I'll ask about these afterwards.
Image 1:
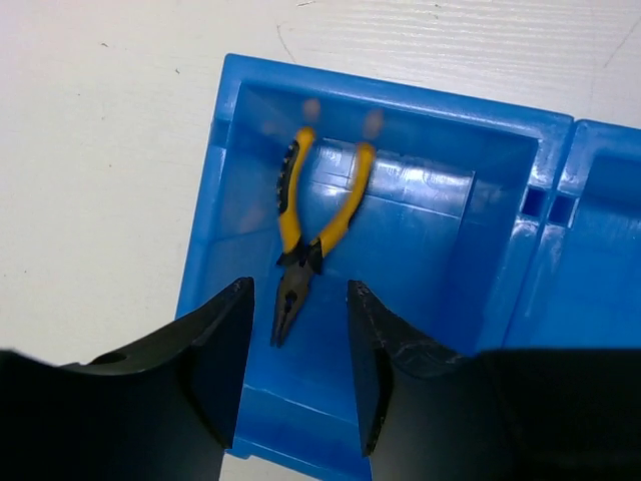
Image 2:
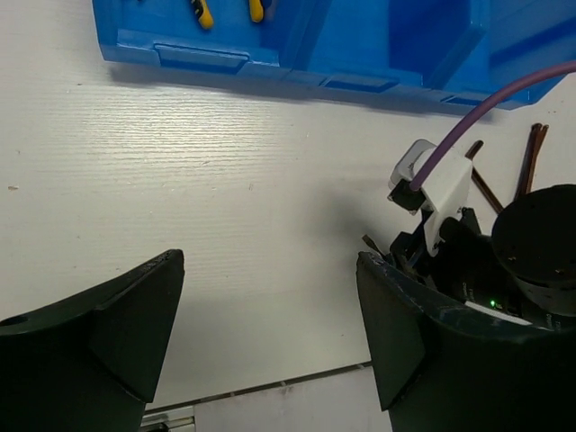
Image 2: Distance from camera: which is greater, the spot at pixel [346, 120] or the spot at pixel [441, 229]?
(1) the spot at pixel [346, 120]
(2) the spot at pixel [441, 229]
1
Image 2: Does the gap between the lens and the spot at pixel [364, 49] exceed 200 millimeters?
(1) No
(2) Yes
2
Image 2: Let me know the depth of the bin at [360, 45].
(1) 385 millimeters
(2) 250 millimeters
1
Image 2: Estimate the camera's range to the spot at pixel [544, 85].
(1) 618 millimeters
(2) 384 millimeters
2
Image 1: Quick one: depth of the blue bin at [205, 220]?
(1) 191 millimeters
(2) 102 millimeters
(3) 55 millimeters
1
